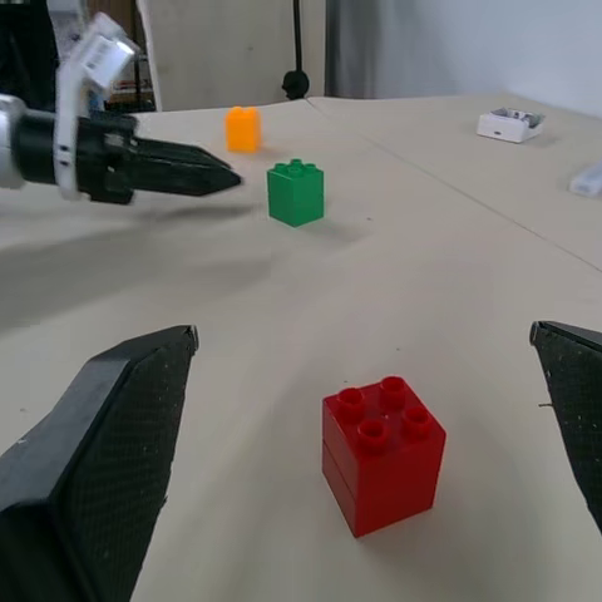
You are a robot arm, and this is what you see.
<question>Check whether the width of the orange-yellow cube at 243,122 is under 1.9 cm. Answer yes or no.</question>
<answer>No</answer>
<question>Quick one: depth of the orange-yellow cube at 243,122? I need it in cm. Leave out the unit.</question>
<answer>53.5</answer>
